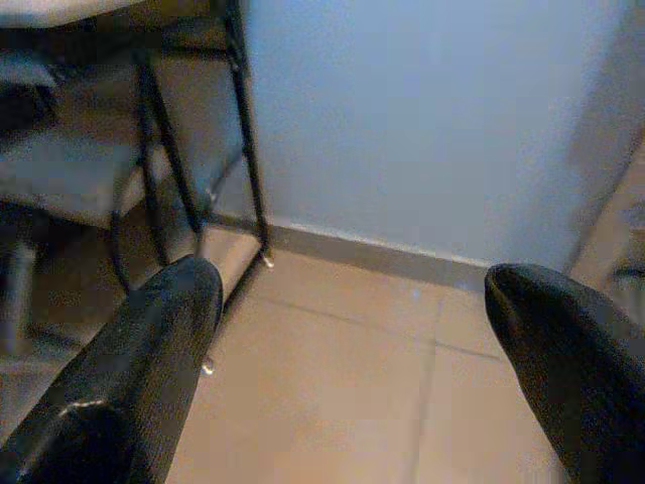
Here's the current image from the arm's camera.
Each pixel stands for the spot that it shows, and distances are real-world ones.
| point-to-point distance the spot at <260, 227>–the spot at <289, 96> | 363 mm |
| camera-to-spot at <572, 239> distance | 856 mm |
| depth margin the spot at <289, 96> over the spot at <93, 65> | 374 mm |
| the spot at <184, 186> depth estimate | 766 mm |
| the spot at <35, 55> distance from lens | 458 mm |
